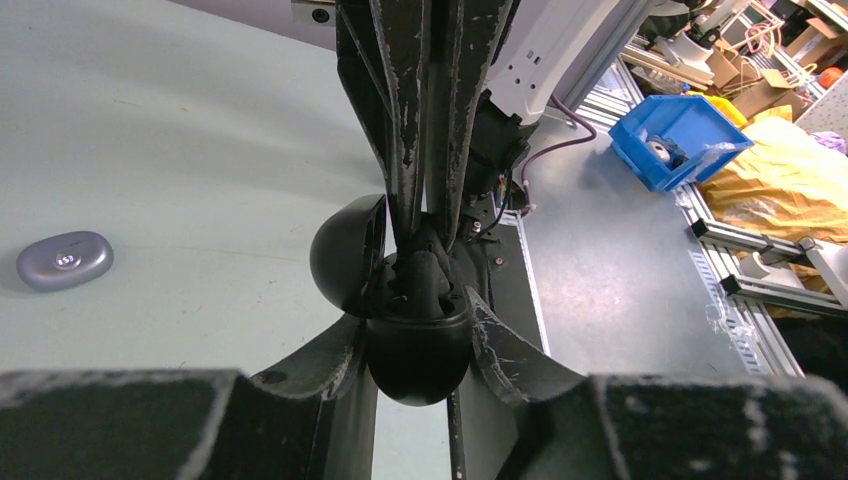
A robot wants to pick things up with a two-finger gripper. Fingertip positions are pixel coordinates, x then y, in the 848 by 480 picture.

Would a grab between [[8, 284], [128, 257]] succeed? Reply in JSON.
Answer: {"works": true}

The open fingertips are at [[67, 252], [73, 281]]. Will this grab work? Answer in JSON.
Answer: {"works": false, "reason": "too_narrow"}

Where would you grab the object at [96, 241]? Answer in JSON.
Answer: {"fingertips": [[62, 229], [79, 307]]}

